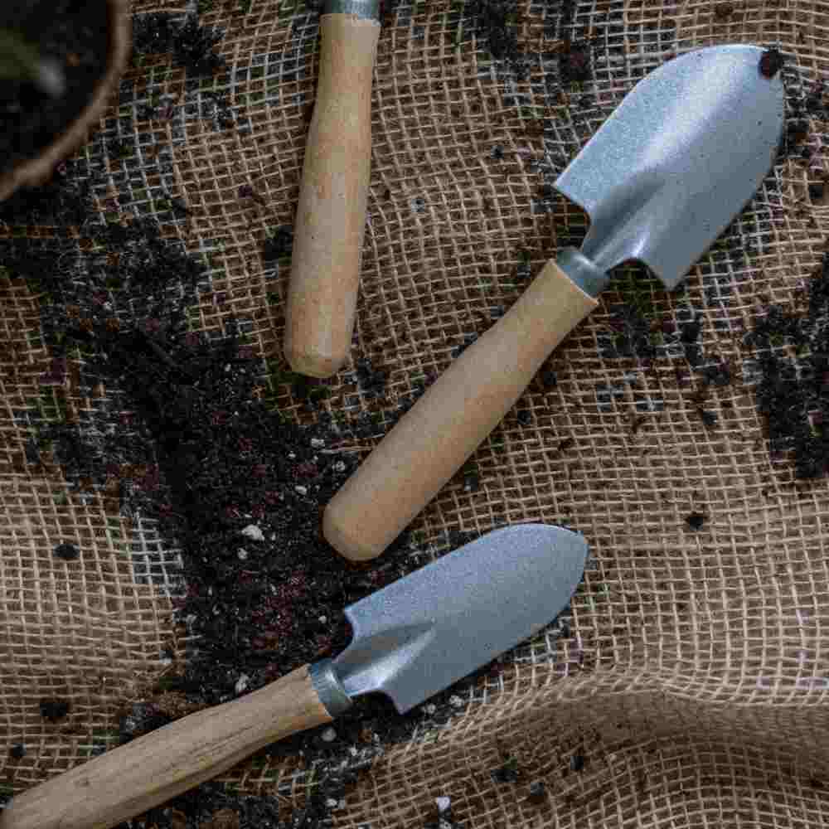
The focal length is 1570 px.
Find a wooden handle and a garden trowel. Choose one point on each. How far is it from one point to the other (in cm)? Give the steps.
Wooden handle: at (332, 201), depth ≈ 50.5 cm
Garden trowel: at (630, 215), depth ≈ 50.8 cm
Gap across the image ≈ 9.7 cm
Depth gap = 50.8 - 50.5 = 0.3 cm
Distance = √(gap across the image² + depth gap²) = √(9.7² + 0.3²) = 9.7 cm
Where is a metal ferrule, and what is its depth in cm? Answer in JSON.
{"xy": [329, 687], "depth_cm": 50.0}
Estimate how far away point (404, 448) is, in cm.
50.7
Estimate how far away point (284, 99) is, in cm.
53.1
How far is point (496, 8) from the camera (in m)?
0.529
